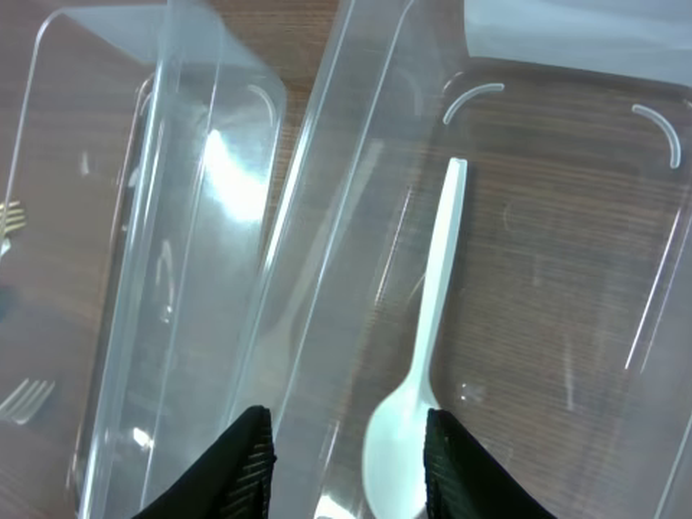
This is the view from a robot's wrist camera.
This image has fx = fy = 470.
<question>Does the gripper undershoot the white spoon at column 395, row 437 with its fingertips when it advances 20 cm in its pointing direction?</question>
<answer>no</answer>
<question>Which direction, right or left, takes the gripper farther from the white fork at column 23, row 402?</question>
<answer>right</answer>
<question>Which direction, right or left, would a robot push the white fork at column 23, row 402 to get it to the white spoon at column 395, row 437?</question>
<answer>right</answer>
